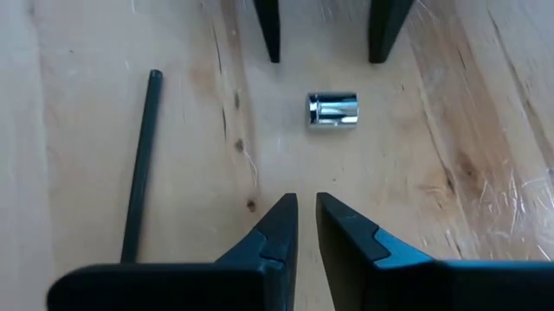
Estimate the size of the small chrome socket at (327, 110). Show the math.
True span: about 2.2 cm
Opposite edges: (308, 110), (358, 110)
Apparent span = 358 - 308 = 50 px
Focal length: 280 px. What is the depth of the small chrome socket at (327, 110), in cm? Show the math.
Depth = focal length * true span / apparent span = 280 * 2.2 / 50 = 12.3 cm
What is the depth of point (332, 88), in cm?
13.3
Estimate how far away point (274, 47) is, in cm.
12.1
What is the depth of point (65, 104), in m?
0.129
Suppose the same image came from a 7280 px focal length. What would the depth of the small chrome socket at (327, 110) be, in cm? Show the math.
Depth = focal length * true span / apparent span = 7280 * 2.2 / 50 = 320.3 cm
